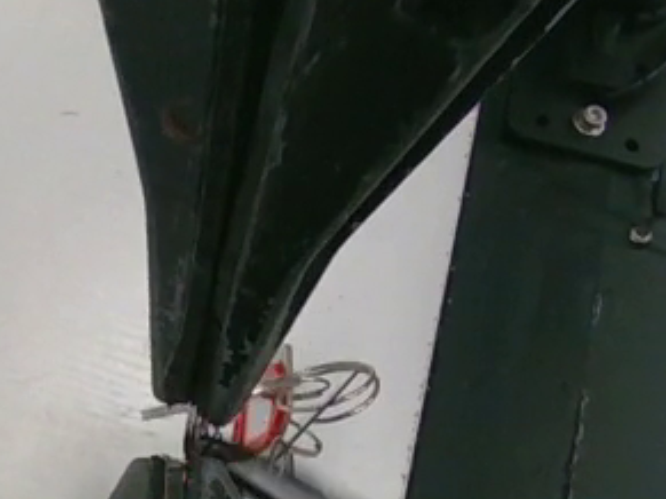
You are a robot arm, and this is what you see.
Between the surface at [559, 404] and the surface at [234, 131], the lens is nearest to the surface at [234, 131].
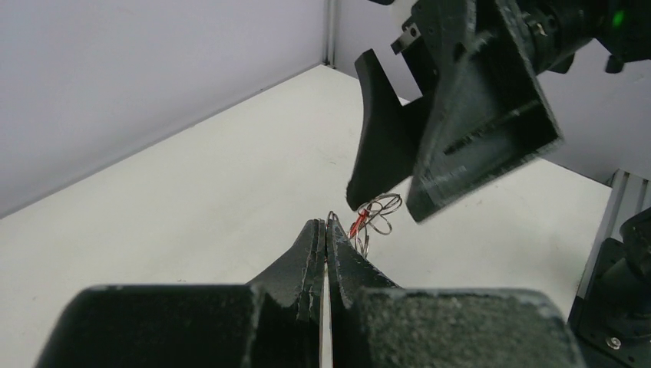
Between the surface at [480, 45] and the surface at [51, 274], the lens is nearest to the surface at [480, 45].
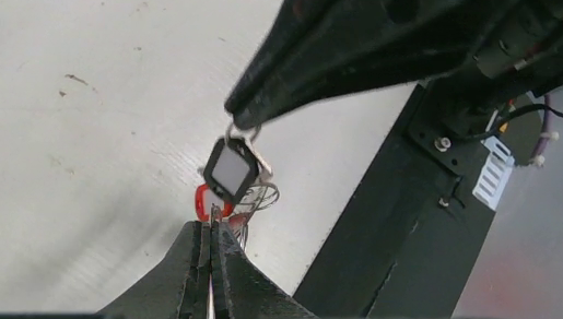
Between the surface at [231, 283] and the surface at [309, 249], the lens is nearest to the surface at [231, 283].
